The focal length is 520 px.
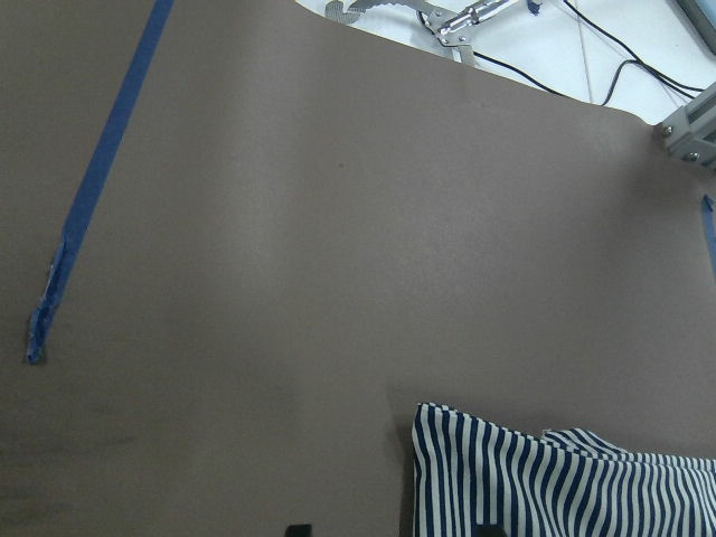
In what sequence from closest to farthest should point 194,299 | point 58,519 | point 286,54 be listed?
1. point 58,519
2. point 194,299
3. point 286,54

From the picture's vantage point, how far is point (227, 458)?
0.730 ft

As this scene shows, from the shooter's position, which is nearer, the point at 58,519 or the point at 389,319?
the point at 58,519

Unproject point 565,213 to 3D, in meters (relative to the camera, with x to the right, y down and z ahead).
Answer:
(0.136, -0.038, 0.342)

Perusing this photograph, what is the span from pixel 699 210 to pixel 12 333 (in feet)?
1.433

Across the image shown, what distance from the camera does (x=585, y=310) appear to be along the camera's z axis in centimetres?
31.4

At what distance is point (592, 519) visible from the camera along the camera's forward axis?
0.259m

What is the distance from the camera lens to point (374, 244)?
288mm

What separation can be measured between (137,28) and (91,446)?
0.230 metres

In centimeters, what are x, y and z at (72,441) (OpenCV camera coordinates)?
(-11.5, 6.8, 20.8)

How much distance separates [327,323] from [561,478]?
0.454 ft

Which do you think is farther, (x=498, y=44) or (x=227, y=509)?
(x=498, y=44)

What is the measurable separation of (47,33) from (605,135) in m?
0.368

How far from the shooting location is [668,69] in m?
0.652

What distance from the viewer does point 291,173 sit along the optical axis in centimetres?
29.1

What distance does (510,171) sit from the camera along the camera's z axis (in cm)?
34.2

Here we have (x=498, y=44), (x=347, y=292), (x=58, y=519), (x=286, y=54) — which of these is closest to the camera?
(x=58, y=519)

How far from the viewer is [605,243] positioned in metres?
0.342

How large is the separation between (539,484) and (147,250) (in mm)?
224

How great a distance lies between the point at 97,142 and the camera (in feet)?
0.863

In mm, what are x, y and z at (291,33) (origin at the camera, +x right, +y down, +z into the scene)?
(-43, -153, 334)

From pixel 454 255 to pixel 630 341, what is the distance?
12.1 centimetres
